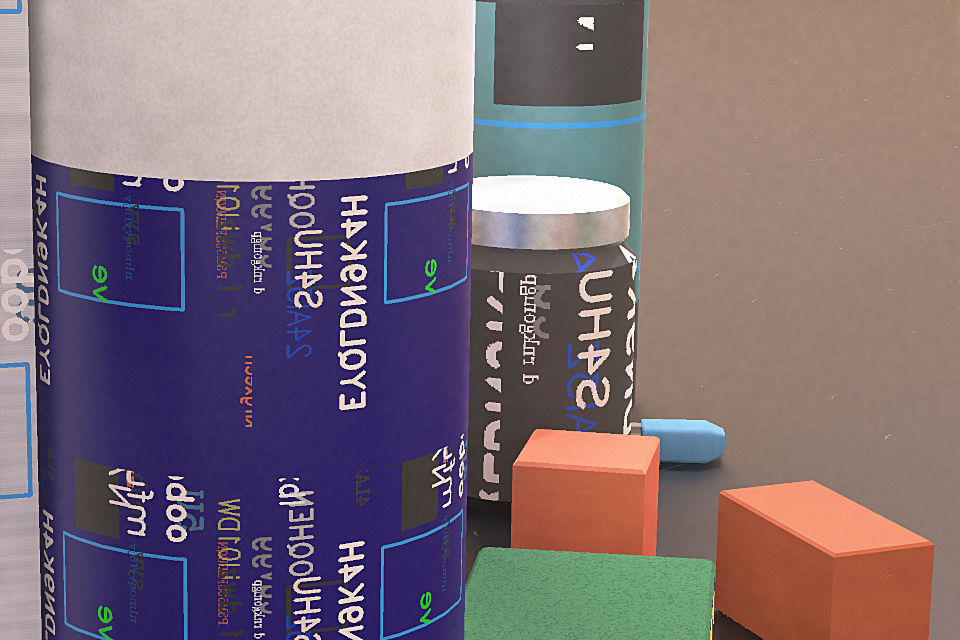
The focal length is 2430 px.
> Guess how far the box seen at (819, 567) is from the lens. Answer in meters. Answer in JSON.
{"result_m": 0.626}
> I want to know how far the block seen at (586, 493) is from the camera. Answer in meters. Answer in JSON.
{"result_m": 0.685}
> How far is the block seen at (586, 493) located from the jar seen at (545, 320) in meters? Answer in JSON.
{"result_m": 0.077}
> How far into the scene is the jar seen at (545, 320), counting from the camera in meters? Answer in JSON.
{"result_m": 0.744}
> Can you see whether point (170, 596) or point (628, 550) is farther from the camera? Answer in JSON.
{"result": "point (628, 550)"}
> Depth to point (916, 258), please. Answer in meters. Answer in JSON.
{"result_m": 1.184}
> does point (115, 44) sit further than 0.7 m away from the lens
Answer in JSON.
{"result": false}
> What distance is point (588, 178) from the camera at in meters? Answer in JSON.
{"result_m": 0.851}
